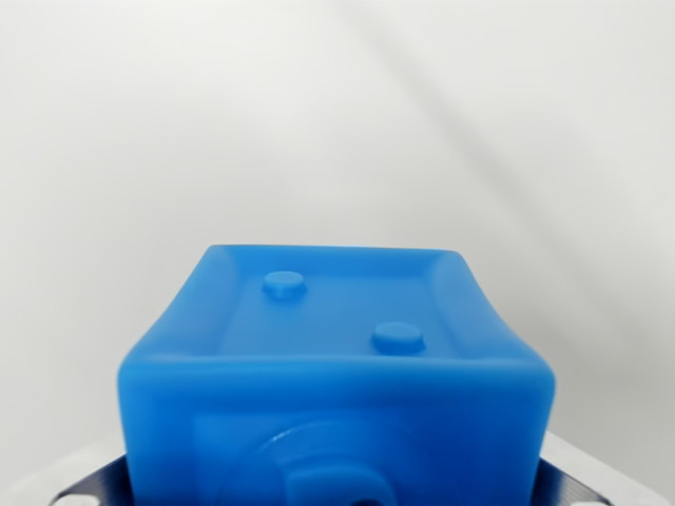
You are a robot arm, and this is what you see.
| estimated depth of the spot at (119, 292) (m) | 0.242 |
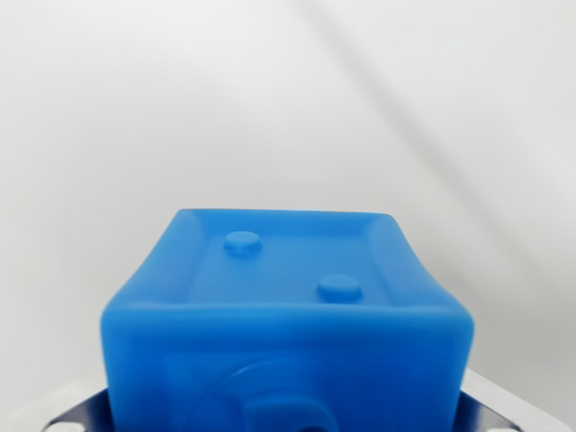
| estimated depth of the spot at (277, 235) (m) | 0.101 |
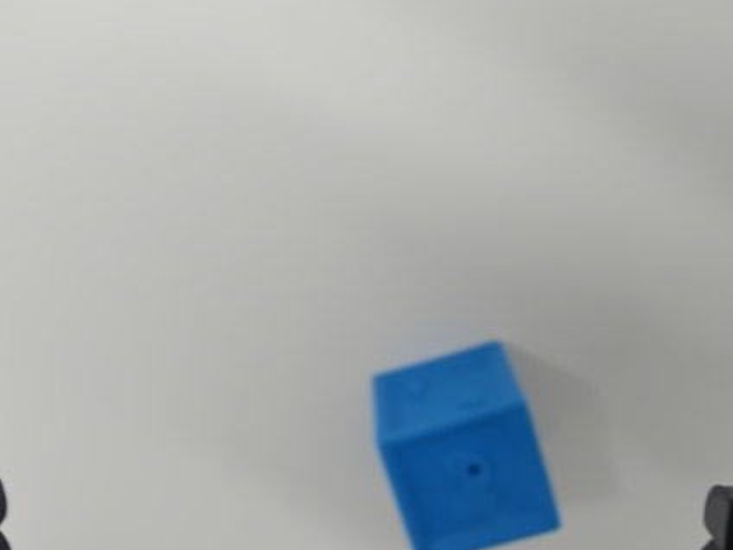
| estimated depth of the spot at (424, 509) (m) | 0.305 |
